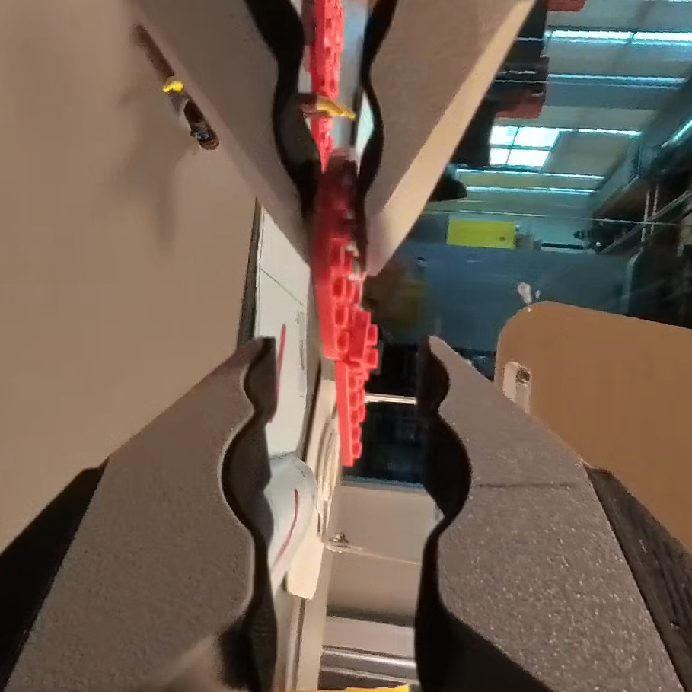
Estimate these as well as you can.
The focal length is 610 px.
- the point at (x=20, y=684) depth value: 6.2 cm.
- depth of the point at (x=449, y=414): 10.6 cm.
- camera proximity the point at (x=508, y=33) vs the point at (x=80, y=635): The point at (x=80, y=635).
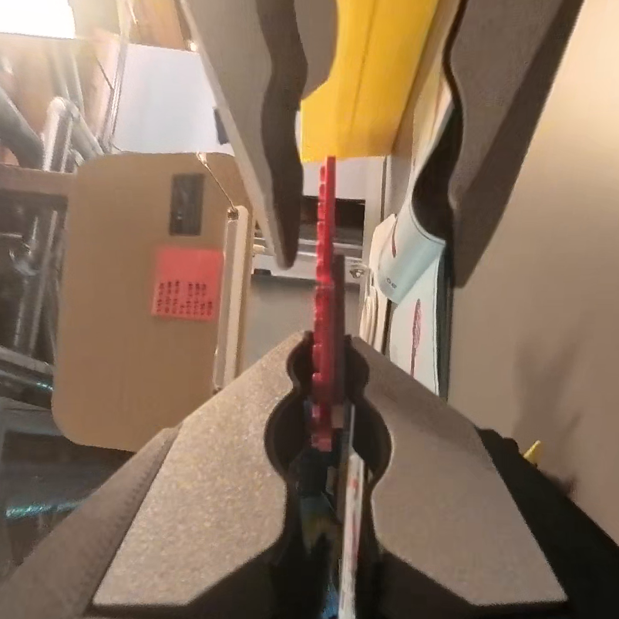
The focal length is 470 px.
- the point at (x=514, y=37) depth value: 9.6 cm.
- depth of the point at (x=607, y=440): 12.3 cm.
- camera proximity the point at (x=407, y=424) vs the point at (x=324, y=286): The point at (x=407, y=424).
